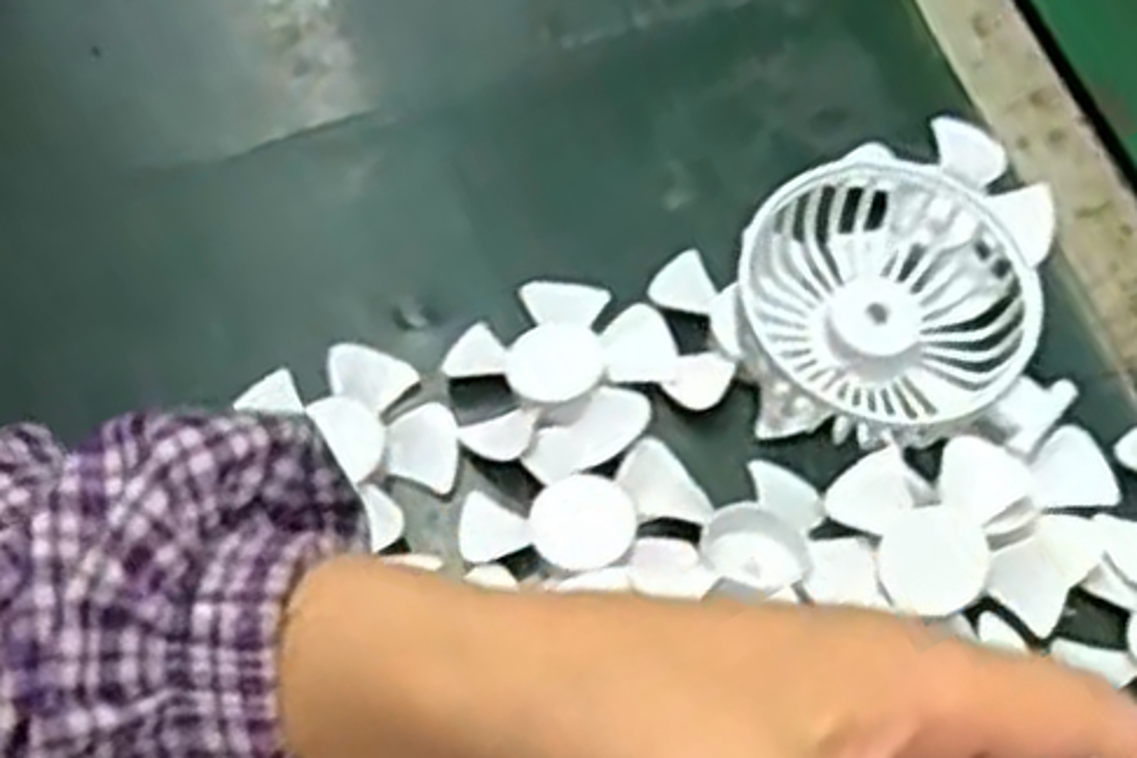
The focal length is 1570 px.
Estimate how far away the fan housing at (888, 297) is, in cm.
49.5
